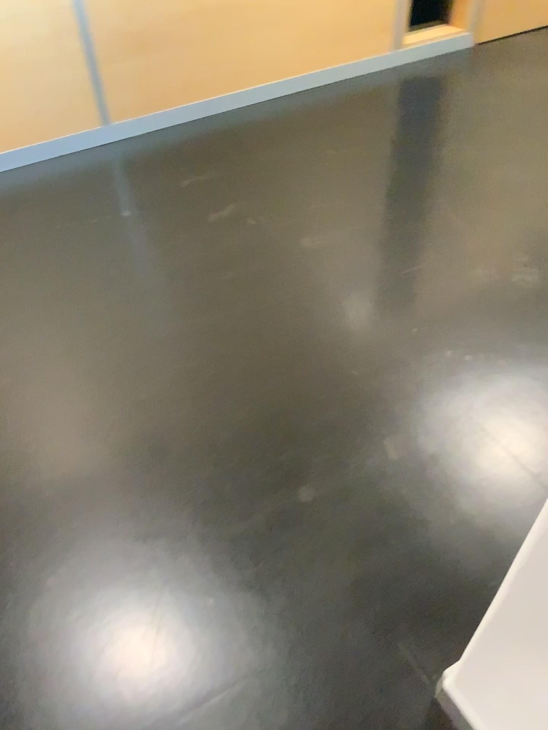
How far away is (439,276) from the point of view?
206 centimetres

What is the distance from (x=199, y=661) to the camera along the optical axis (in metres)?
1.21

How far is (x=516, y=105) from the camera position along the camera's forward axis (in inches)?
118

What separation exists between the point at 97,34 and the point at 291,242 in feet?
4.14

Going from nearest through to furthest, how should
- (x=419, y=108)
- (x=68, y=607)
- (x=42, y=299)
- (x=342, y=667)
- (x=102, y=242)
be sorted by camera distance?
(x=342, y=667) → (x=68, y=607) → (x=42, y=299) → (x=102, y=242) → (x=419, y=108)

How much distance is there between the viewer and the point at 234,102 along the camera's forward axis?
301cm

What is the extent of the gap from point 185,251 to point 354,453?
3.45 feet

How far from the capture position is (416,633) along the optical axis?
4.04ft

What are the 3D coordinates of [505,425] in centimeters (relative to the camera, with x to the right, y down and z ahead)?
(62, 18, 160)

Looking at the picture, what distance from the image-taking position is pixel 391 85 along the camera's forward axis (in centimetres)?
323

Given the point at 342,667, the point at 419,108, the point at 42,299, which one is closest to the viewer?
the point at 342,667

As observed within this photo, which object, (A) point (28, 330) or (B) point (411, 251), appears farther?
(B) point (411, 251)

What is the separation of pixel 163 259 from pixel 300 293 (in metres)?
0.53

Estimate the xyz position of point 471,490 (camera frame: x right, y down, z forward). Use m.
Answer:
(0.48, 0.32, 1.46)

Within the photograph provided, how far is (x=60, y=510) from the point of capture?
146cm

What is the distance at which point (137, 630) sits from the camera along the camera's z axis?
1.26m

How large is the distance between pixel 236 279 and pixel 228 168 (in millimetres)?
796

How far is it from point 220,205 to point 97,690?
1774 mm

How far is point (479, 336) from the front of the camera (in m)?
1.85

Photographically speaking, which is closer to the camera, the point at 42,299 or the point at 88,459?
the point at 88,459

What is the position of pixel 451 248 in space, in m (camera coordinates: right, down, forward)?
(0.64, -0.39, 2.17)

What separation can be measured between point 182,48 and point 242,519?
225cm
